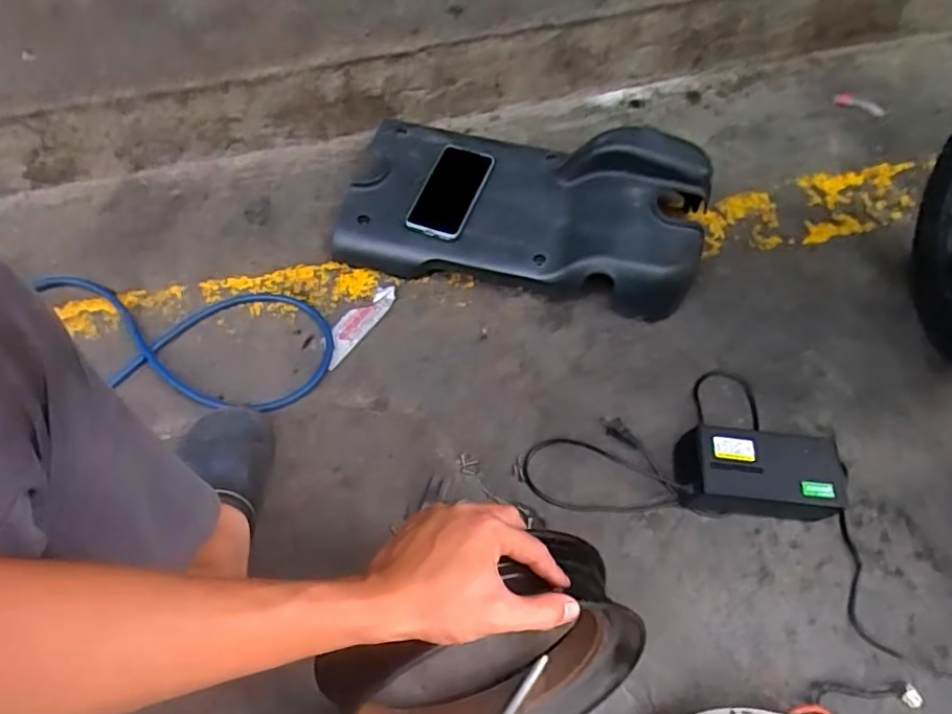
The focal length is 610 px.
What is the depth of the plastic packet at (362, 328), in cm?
84.0
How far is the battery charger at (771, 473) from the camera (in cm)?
70.3
